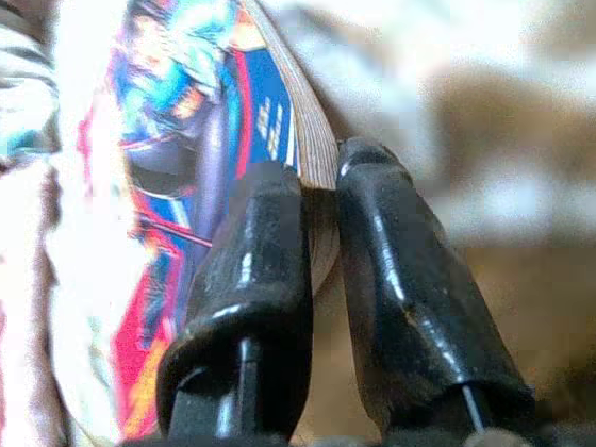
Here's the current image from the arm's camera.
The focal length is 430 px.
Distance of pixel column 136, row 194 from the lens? 196 mm
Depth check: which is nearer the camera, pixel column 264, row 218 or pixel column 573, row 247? pixel column 264, row 218
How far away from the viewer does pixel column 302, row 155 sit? 122 mm
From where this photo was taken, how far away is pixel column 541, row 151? 105 mm
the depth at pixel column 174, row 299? 168 mm
